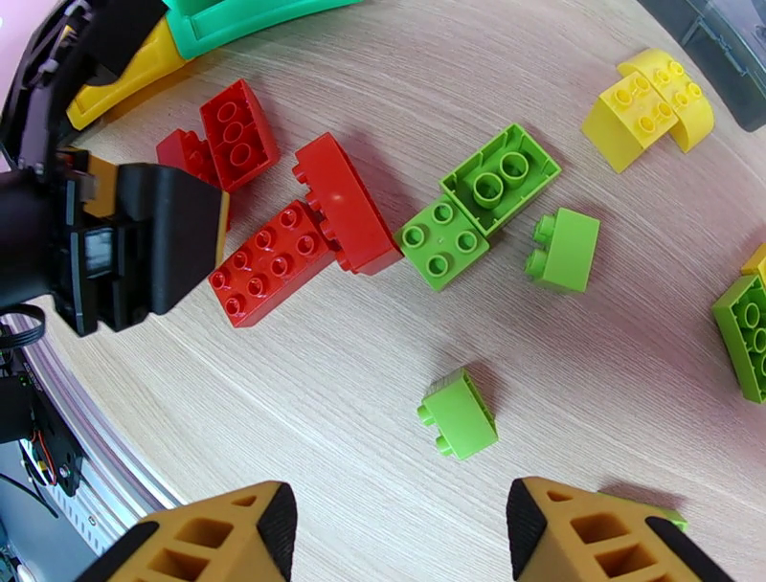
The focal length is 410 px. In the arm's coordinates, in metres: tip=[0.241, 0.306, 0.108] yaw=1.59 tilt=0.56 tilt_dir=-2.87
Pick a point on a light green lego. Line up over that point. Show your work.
Light green lego: pixel (456, 409)
Where the gripper would land: (429, 429)
Error right in the picture ~ 0.011 m
Error up in the picture ~ 0.010 m
Picture right, in the arm's axes = (cos(yaw), sin(yaw)) = (cos(1.59), sin(1.59)) = (-0.019, 1.000)
Picture up, in the arm's axes = (-sin(yaw), cos(yaw)) = (-1.000, -0.019)
Move = error right * picture right + error up * picture up = 0.011 * (-0.019, 1.000) + 0.010 * (-1.000, -0.019) = (-0.010, 0.011) m
Goal = tip + move = (0.241, 0.306) + (-0.010, 0.011) = (0.231, 0.317) m
Distance to move = sqrt((-0.010)**2 + 0.011**2) = 0.015 m
Already lined up (within 0.02 m)? 0.015 < 0.02, so yes
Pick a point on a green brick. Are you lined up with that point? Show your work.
Green brick: pixel (501, 178)
Where the gripper would land: (429, 429)
Error right in the picture ~ 0.034 m
Error up in the picture ~ 0.109 m
Picture right, in the arm's axes = (cos(yaw), sin(yaw)) = (cos(1.59), sin(1.59)) = (-0.019, 1.000)
Picture up, in the arm's axes = (-sin(yaw), cos(yaw)) = (-1.000, -0.019)
Move = error right * picture right + error up * picture up = 0.034 * (-0.019, 1.000) + 0.109 * (-1.000, -0.019) = (-0.110, 0.032) m
Goal = tip + move = (0.241, 0.306) + (-0.110, 0.032) = (0.131, 0.338) m
Distance to move = sqrt((-0.110)**2 + 0.032**2) = 0.115 m
Lined up (within 0.02 m)? 0.115 >= 0.02, so no
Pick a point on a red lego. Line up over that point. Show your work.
Red lego: pixel (352, 223)
Where the gripper would land: (429, 429)
Error right in the picture ~ -0.030 m
Error up in the picture ~ 0.087 m
Picture right, in the arm's axes = (cos(yaw), sin(yaw)) = (cos(1.59), sin(1.59)) = (-0.019, 1.000)
Picture up, in the arm's axes = (-sin(yaw), cos(yaw)) = (-1.000, -0.019)
Move = error right * picture right + error up * picture up = -0.030 * (-0.019, 1.000) + 0.087 * (-1.000, -0.019) = (-0.086, -0.032) m
Goal = tip + move = (0.241, 0.306) + (-0.086, -0.032) = (0.155, 0.274) m
Distance to move = sqrt((-0.086)**2 + (-0.032)**2) = 0.092 m
Already lined up (within 0.02 m)? 0.092 >= 0.02, so no
